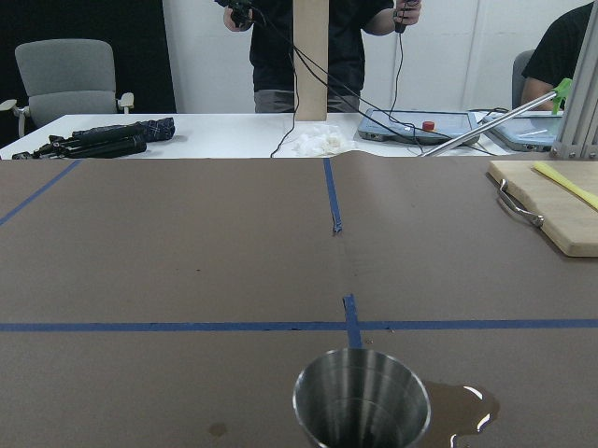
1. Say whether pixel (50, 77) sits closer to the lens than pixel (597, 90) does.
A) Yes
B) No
B
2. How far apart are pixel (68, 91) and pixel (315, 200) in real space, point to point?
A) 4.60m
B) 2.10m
B
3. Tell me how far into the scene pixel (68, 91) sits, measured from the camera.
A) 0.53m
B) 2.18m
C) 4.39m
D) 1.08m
B
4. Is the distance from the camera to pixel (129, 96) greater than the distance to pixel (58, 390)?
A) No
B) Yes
B
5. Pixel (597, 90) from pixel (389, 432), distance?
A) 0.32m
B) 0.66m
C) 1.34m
B
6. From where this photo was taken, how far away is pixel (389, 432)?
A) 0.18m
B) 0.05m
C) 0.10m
A
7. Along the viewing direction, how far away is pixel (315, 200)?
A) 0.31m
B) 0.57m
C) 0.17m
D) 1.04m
B
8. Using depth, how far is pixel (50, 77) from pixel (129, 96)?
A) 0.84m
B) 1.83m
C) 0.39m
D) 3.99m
C
